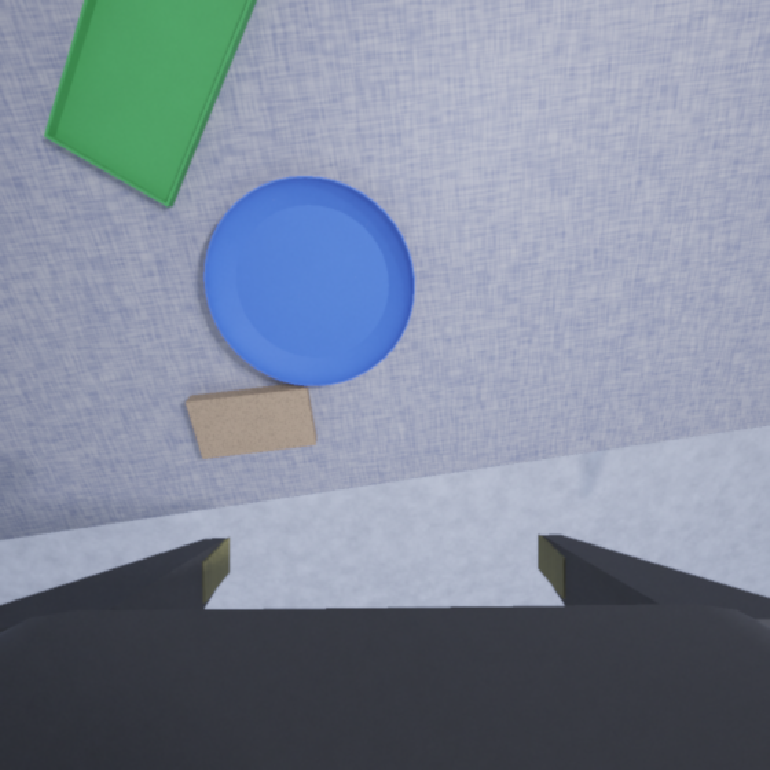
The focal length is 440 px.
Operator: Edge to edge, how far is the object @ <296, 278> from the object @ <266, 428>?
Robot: 0.007 m
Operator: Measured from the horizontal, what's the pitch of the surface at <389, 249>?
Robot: 34°
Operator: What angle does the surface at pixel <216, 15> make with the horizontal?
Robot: 0°
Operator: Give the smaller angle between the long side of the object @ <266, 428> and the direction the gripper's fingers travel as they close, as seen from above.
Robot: 5°
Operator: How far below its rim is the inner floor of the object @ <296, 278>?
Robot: 0.019 m
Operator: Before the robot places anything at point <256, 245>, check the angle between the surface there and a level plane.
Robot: 0°
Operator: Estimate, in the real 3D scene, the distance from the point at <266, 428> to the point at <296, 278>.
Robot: 0.142 m
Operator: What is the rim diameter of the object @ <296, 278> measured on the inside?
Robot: 0.168 m
